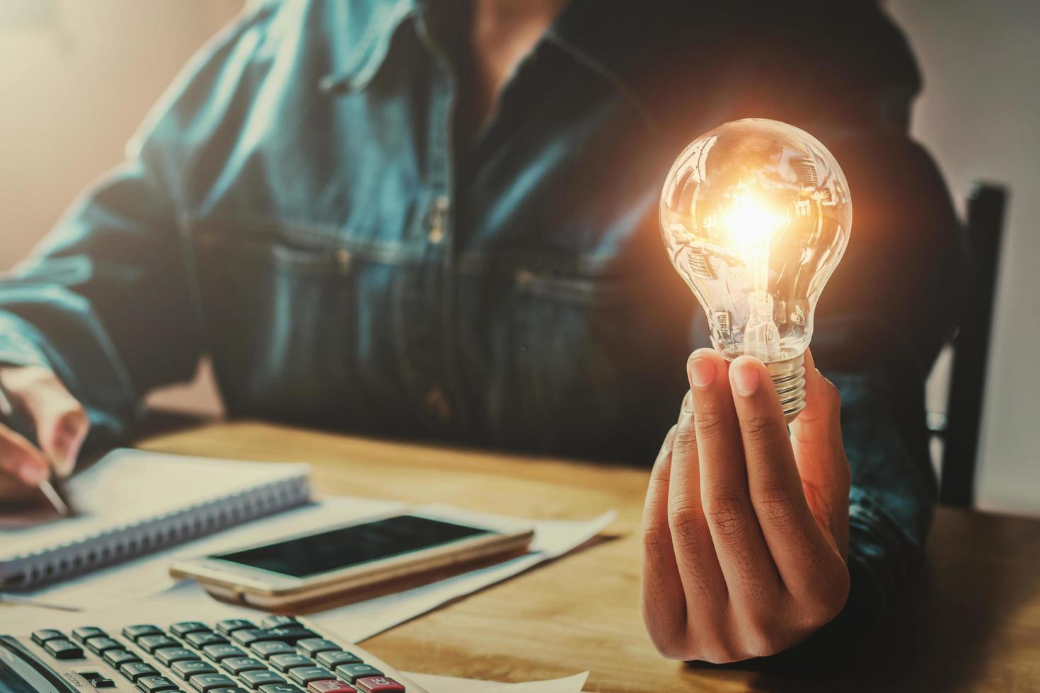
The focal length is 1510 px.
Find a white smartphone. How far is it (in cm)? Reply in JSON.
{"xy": [351, 558], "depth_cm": 59.6}
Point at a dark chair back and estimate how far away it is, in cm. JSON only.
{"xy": [971, 348], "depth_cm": 79.9}
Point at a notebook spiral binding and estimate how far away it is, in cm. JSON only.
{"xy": [154, 534], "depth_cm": 63.5}
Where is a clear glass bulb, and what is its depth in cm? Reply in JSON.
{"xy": [758, 239], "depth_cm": 50.0}
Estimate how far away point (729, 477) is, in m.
0.474
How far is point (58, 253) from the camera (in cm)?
93.1
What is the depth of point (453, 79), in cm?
86.3
